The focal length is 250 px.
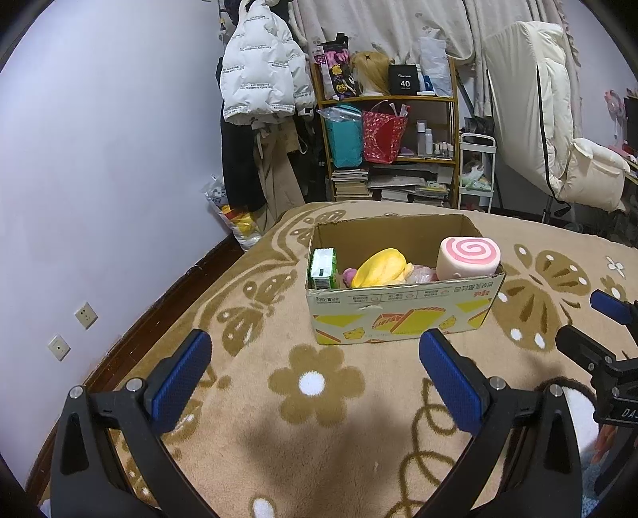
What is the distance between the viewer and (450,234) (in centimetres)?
36.0

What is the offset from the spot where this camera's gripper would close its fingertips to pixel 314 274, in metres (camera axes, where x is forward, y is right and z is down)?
(0.149, -0.001, -0.018)

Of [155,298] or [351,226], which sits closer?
[351,226]

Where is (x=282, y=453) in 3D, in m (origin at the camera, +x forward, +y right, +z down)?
(0.204, -0.036, 0.209)

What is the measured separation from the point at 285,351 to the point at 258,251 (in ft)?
1.03

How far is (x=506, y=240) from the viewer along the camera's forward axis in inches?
17.75

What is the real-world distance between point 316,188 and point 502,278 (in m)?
1.21

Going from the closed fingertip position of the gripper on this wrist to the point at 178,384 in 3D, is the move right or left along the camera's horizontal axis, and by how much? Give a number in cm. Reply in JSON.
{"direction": "left", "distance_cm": 4.9}

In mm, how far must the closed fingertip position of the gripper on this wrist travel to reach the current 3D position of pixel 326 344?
212

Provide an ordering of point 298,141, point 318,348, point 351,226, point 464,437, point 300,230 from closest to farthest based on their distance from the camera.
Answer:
point 464,437, point 318,348, point 351,226, point 300,230, point 298,141

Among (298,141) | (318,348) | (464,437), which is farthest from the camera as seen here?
(298,141)

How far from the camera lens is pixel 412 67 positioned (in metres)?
0.85

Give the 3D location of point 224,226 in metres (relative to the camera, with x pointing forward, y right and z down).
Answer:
(1.403, -0.547, -0.201)

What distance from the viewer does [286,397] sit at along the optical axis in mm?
265

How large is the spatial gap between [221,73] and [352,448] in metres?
1.21

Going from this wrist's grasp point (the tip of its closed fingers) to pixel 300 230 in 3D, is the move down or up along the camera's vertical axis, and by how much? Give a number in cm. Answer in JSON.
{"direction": "up", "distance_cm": 11.1}

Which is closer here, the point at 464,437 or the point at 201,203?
the point at 464,437

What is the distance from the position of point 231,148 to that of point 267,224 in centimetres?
46.7

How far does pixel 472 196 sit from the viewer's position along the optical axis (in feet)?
4.00

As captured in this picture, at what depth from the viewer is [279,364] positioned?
1.013ft

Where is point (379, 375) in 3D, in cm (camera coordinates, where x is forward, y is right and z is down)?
(27.6, 7.9, 14.4)

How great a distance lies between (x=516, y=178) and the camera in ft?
3.61

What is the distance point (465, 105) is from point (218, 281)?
4.990ft

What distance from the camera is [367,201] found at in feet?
2.35

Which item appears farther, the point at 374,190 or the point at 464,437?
the point at 374,190

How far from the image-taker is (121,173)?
771 millimetres

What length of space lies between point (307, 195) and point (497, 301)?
1.15m
